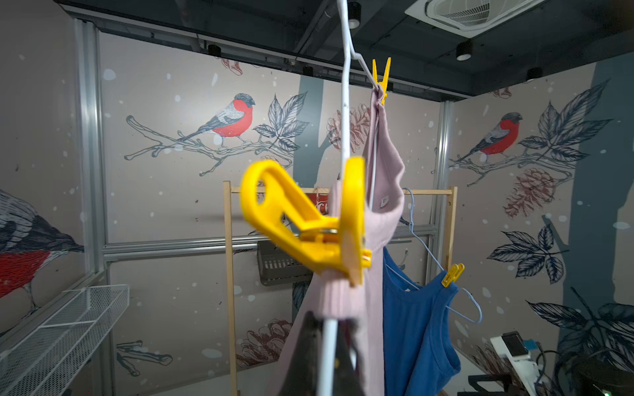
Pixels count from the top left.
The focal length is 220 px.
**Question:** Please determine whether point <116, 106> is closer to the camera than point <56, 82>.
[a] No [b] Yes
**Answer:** a

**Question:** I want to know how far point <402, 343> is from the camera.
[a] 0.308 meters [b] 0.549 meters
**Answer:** b

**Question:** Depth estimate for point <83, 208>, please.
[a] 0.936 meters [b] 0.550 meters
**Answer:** b

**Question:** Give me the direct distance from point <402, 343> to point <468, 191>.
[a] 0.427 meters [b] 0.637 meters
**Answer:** b

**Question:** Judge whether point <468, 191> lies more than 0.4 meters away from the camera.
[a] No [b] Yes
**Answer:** b

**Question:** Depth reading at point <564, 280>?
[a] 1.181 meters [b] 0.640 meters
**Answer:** b

